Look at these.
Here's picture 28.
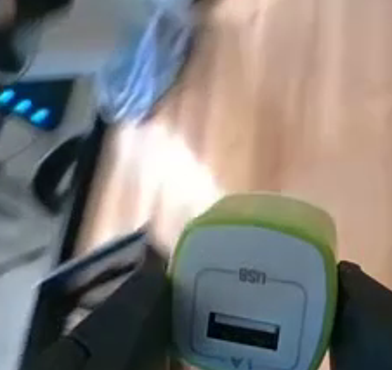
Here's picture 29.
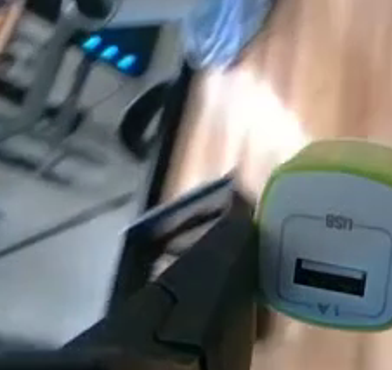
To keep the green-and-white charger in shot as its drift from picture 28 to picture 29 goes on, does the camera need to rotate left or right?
right
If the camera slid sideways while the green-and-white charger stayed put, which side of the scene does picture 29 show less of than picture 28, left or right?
right
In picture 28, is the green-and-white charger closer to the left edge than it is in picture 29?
yes
